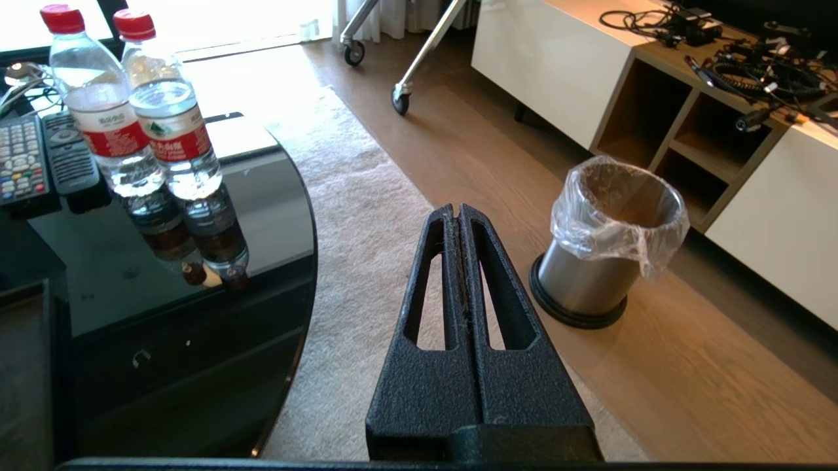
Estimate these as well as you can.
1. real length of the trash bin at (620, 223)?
36.6 cm
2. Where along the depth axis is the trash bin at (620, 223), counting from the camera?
74.6 cm
